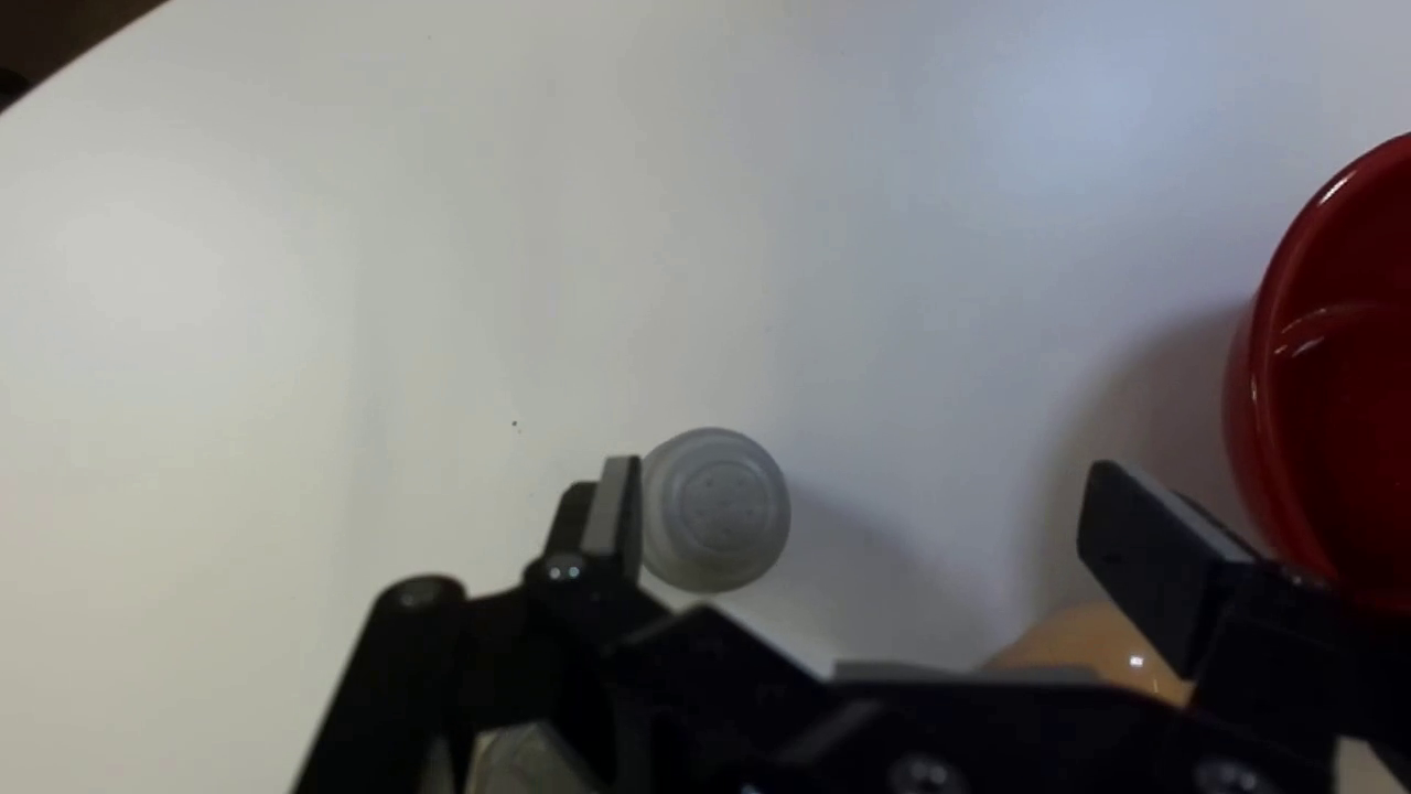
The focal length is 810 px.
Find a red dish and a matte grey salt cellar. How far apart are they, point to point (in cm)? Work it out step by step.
Red dish: at (1252, 408), depth ≈ 20.4 cm
Matte grey salt cellar: at (715, 511), depth ≈ 18.5 cm
Gap across the image ≈ 13.7 cm
Depth gap = 20.4 − 18.5 = 1.9 cm
Total distance = √(gap across the image² + depth gap²) = √(13.7² + 1.9²) = 13.8 cm
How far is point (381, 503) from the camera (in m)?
0.25
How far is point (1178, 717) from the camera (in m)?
0.08
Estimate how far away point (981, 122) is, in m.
0.28
